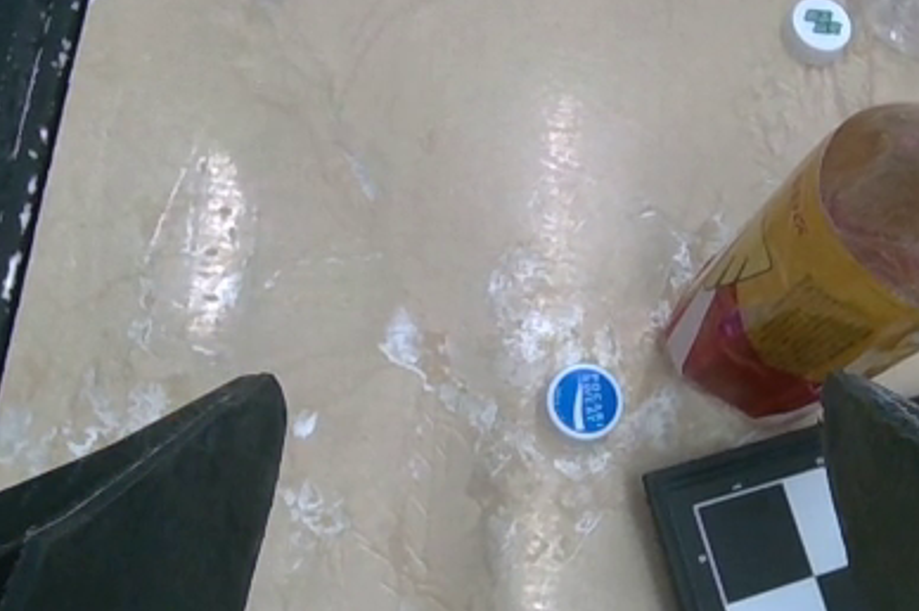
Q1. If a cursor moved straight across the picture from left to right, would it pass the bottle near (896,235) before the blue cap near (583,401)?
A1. no

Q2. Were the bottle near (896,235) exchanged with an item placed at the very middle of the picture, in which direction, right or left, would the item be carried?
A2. right

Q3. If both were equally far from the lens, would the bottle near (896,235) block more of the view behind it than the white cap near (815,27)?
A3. yes

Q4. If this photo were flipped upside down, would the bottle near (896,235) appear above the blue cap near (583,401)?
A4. no

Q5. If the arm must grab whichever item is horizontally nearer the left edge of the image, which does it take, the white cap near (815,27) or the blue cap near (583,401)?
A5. the blue cap

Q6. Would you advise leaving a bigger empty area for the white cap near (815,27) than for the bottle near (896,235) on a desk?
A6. no

